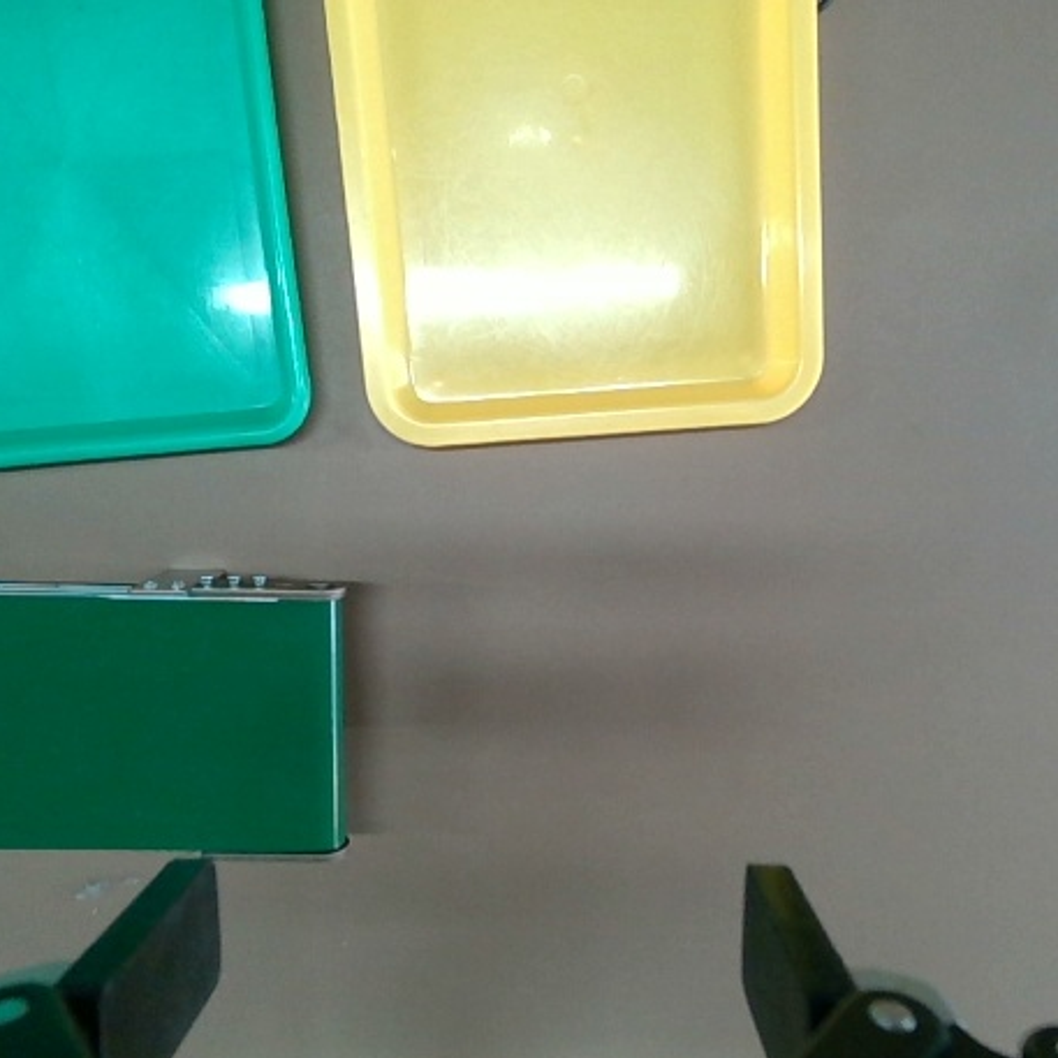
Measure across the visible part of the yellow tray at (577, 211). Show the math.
Physical span ≈ 26.4 cm
Opposite edges: (348, 224), (820, 214)
Apparent span = √((820 − 348)² + (224 − 214)²) = 472 px
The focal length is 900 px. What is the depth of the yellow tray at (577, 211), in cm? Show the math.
Depth = focal length × physical span ÷ apparent span = 900 × 26.4 ÷ 472 = 50.3 cm
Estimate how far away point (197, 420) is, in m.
0.528
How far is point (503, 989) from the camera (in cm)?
61.2
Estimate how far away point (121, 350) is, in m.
0.527
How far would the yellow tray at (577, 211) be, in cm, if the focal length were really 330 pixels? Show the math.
Depth = focal length × physical span ÷ apparent span = 330 × 26.4 ÷ 472 = 18.5 cm
